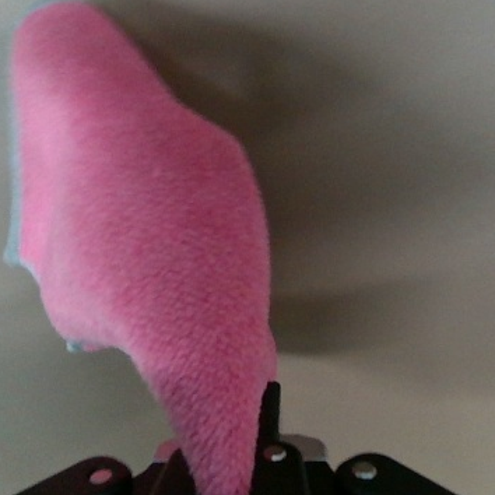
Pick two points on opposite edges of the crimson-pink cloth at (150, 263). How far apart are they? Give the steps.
Actual span ≈ 6.0 cm
Opposite edges: (58, 332), (256, 185)
Span in pixels = √((256 - 58)² + (332 - 185)²) = 247 px
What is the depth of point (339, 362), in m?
0.199
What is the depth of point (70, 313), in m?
0.122
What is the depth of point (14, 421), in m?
0.237
